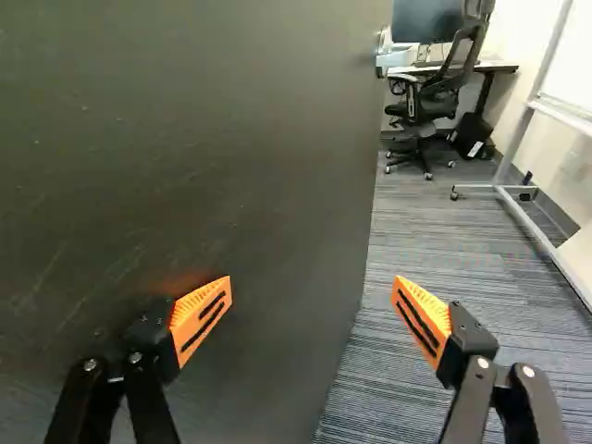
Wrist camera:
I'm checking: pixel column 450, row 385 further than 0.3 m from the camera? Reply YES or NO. NO
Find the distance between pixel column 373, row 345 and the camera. 96.4 cm
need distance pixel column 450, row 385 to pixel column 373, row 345 97.9 cm
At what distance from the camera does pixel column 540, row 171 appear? 155.8 cm
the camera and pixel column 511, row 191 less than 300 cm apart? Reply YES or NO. YES
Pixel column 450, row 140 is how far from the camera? 253.2 cm
